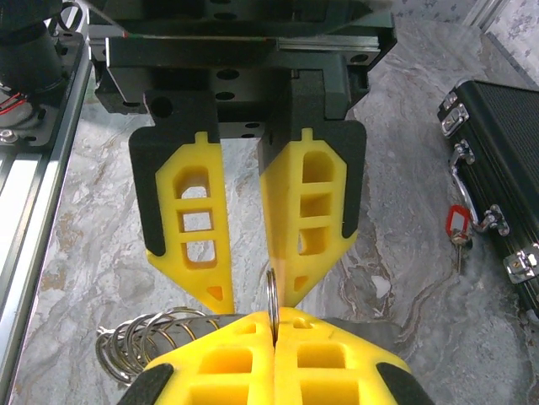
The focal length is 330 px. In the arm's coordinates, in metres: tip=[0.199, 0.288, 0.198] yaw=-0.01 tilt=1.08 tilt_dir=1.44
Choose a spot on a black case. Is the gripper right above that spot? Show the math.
Black case: at (505, 143)
Going straight down, the gripper lands at: (221, 396)
Error right in the picture: about 0.285 m
Error up in the picture: about 0.230 m
Picture right, in the arm's axes = (cos(yaw), sin(yaw)) = (cos(-0.01), sin(-0.01)) = (1.000, -0.010)
Picture up, in the arm's axes = (-sin(yaw), cos(yaw)) = (0.010, 1.000)
Move = error right * picture right + error up * picture up = 0.285 * (1.000, -0.010) + 0.230 * (0.010, 1.000) = (0.287, 0.227) m
Goal = tip + move = (0.199, 0.288) + (0.287, 0.227) = (0.486, 0.515) m
Distance to move = sqrt(0.287^2 + 0.227^2) = 0.366 m
Lined up (within 0.02 m)? 0.366 >= 0.02, so no
